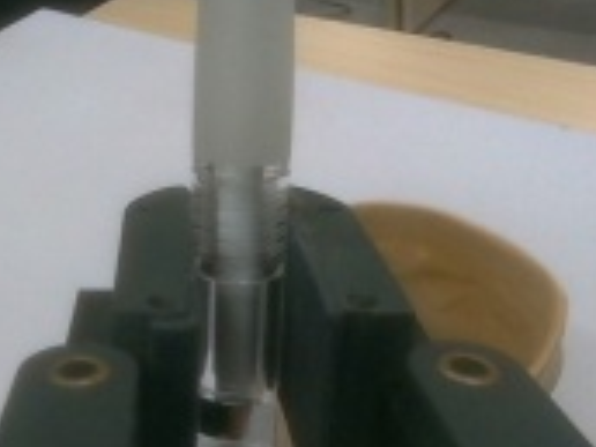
Q: What distance separates the point at (12, 157) from the point at (528, 8) (millimetres)?
A: 1806 millimetres.
Q: Quick check: how far is the point at (514, 112) from the point at (393, 410) (millimetres)?
A: 378 millimetres.
Q: Could you figure out which of the point at (594, 98) and the point at (493, 320) is farther away?
A: The point at (594, 98).
Q: i need the depth for the point at (43, 278)
Report lengths in millimetres.
A: 326 millimetres.
Q: Looking at this photo, what's the depth of the point at (514, 112) (millimetres)?
A: 431 millimetres.
Q: Which would the camera see as farther away: the point at (393, 410) or the point at (528, 8)?
A: The point at (528, 8).
